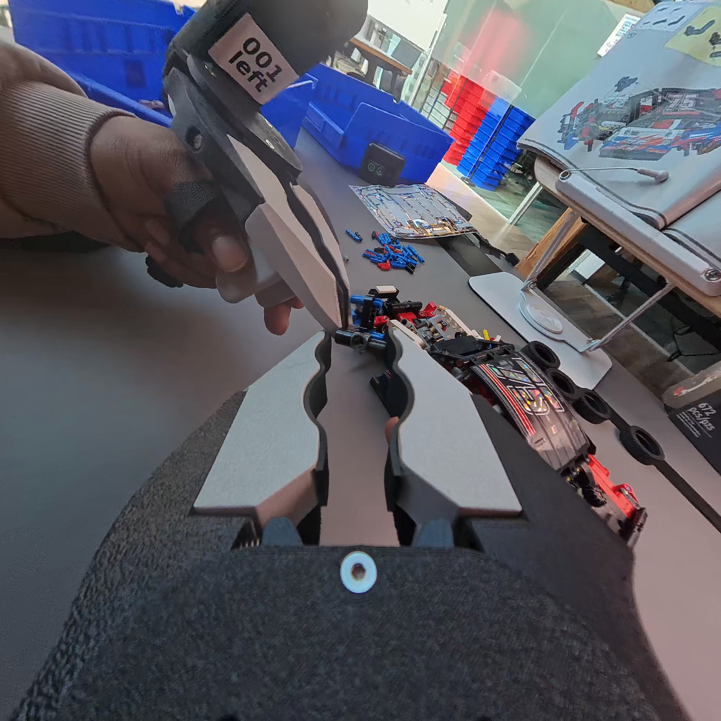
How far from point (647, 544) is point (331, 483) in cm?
28.5

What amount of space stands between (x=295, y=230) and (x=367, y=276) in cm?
23.8

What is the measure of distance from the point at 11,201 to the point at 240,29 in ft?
0.531

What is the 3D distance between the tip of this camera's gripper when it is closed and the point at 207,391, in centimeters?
11.6

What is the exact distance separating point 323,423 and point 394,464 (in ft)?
0.490

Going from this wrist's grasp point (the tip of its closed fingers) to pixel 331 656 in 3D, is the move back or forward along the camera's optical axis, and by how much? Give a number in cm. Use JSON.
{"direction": "back", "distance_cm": 11.2}

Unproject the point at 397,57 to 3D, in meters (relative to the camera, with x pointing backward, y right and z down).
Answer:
(-3.098, 0.375, -3.105)

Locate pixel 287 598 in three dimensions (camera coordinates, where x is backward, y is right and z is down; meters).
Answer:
(-0.047, -0.011, 0.037)

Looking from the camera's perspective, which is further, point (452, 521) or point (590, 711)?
point (452, 521)

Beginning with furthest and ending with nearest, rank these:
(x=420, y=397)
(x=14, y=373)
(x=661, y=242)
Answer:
(x=661, y=242)
(x=14, y=373)
(x=420, y=397)

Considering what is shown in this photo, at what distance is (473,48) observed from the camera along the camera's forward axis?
12.986 feet

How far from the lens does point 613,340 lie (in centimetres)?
259.5

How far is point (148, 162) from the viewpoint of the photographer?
0.151 metres

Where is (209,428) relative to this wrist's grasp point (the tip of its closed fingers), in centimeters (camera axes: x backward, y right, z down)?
(7.1, -4.1, 3.3)

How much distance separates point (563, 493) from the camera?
0.216 ft

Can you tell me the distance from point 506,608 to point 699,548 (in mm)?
401

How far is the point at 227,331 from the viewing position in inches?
9.30

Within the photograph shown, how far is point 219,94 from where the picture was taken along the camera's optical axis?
14.2 centimetres

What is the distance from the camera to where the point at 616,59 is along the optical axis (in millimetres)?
370

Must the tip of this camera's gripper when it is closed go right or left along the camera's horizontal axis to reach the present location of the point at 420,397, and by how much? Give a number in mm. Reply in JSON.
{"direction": "right", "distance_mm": 18}

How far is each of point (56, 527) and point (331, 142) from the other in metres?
0.655

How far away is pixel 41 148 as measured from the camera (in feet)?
0.522

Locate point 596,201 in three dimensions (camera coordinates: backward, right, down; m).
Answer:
(-0.344, 0.269, -0.181)

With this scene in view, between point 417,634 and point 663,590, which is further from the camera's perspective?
point 663,590

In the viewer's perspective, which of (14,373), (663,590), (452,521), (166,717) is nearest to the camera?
(166,717)

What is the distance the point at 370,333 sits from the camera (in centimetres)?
13.7
